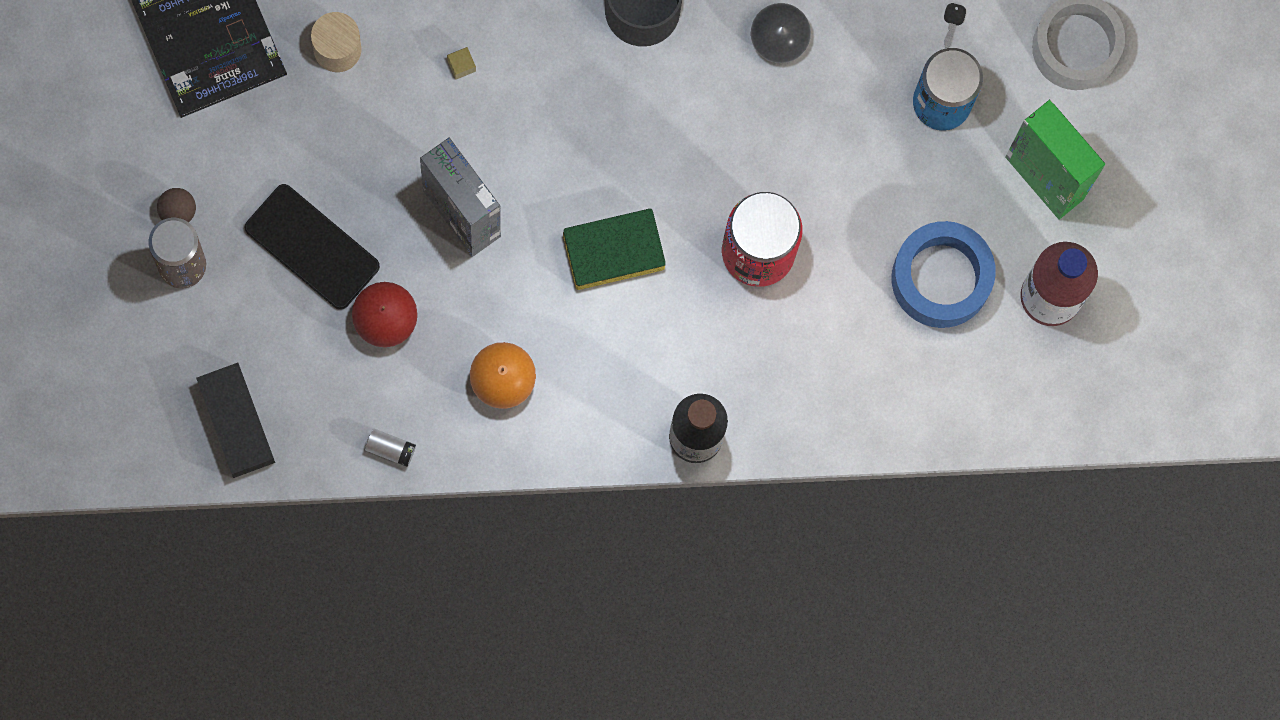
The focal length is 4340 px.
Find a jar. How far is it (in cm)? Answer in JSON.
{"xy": [761, 239], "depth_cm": 465.4}
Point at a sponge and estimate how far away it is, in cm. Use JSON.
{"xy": [614, 249], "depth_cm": 475.8}
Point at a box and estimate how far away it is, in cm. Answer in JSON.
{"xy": [460, 197], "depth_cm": 462.4}
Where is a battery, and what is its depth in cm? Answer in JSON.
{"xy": [390, 447], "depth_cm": 471.7}
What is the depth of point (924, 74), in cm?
471.0
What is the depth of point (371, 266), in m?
4.769
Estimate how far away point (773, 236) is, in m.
4.655
